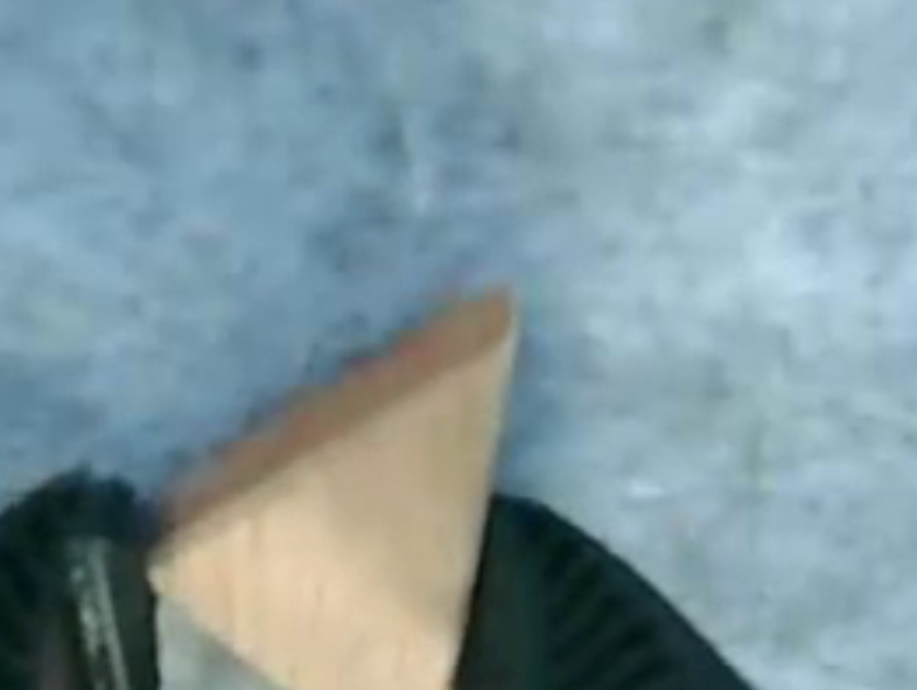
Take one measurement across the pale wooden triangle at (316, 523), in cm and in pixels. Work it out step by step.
Actual size ≈ 2.1 cm
Opposite edges: (167, 499), (478, 550)
Size in pixels = sqrt((478 - 167)^2 + (550 - 499)^2) = 315 px
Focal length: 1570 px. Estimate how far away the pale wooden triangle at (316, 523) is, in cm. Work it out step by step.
Depth = focal length * actual size / size in pixels = 1570 * 2.1 / 315 = 10.5 cm
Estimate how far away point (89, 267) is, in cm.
10.1
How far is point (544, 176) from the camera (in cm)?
9.5
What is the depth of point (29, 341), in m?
0.105
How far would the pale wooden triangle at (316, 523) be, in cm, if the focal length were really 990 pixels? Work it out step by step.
Depth = focal length * actual size / size in pixels = 990 * 2.1 / 315 = 6.6 cm
